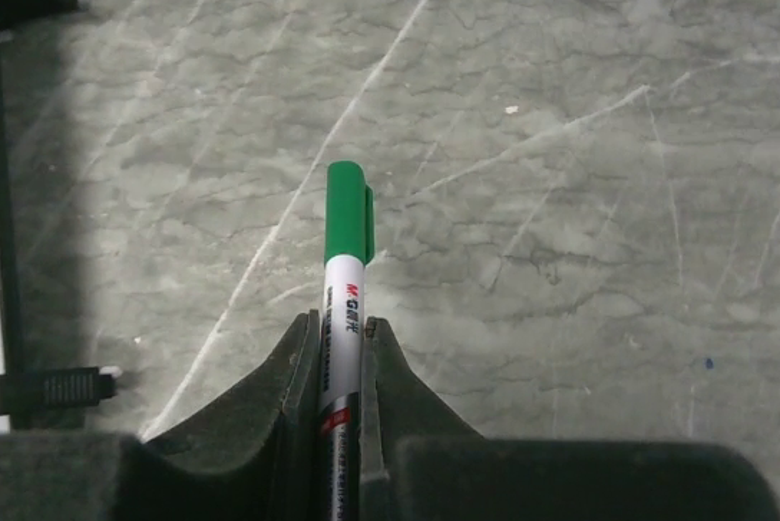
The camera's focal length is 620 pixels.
The green marker cap @ (347, 191) is roughly 1.4cm across.
In this image, the depth of the green marker cap @ (347, 191) is roughly 18.0cm.
